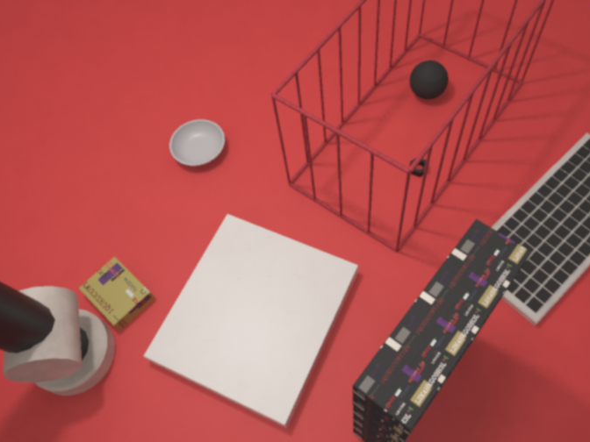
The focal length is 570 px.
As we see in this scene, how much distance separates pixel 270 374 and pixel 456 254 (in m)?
0.326

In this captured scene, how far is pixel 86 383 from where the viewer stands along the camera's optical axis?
748 millimetres

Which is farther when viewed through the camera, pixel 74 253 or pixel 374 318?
pixel 74 253

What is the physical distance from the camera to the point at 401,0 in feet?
3.458

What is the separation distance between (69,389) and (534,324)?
611mm

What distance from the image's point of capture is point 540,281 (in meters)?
0.761

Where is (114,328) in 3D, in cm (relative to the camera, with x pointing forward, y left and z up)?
(80.5, 25.2, -15.1)

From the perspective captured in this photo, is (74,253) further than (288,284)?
Yes

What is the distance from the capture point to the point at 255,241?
81.8cm

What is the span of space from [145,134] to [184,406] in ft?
1.492

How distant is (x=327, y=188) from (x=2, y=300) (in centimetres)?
47.0

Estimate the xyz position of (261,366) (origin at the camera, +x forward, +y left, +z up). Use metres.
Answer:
(0.734, 0.043, -0.187)

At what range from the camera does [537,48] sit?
3.187ft

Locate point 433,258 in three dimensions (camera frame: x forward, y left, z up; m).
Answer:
(0.810, -0.197, -0.053)

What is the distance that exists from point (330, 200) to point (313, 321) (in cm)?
20.2

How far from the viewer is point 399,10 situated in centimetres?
104.2

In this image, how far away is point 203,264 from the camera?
0.809 metres

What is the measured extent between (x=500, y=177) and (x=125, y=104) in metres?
0.635

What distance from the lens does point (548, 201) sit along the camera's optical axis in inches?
32.13

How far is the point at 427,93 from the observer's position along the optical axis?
0.905m
